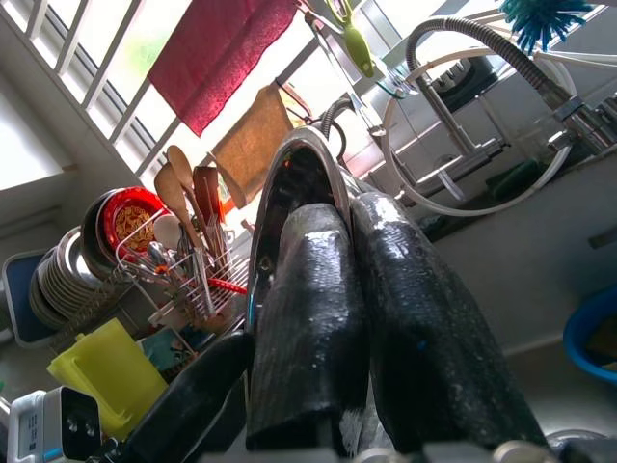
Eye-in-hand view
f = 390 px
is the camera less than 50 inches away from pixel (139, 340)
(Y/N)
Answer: Y
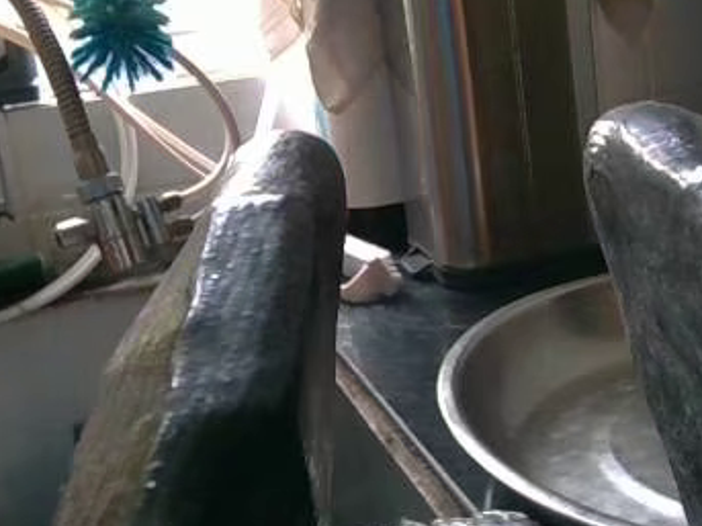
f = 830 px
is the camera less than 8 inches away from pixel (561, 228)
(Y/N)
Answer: N
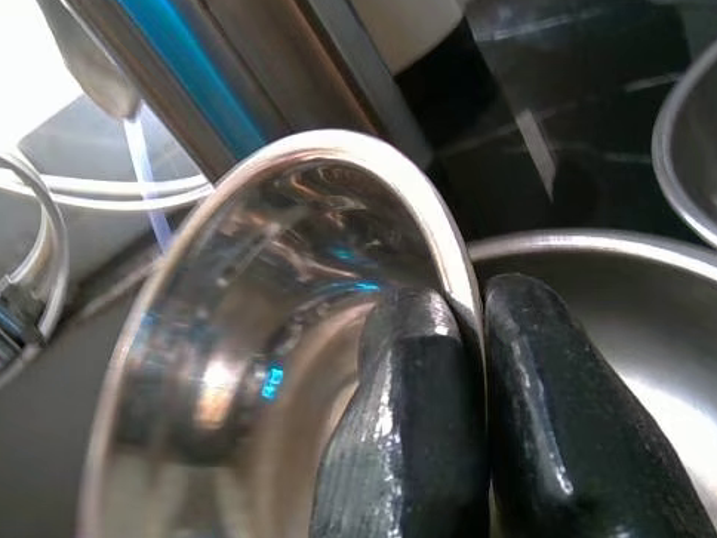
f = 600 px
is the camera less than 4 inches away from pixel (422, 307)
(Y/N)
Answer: Y
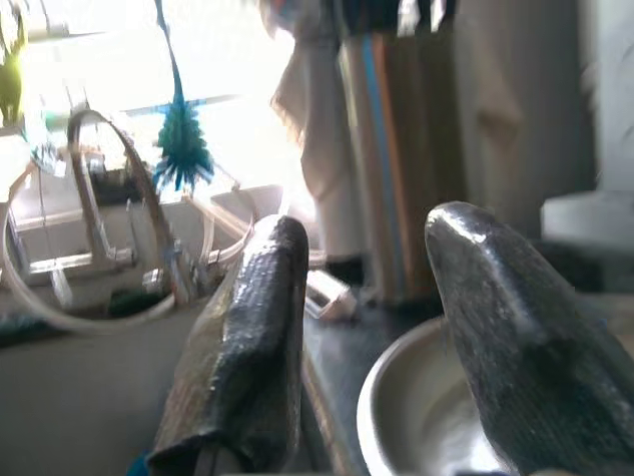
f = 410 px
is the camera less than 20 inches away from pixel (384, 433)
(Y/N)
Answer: Y
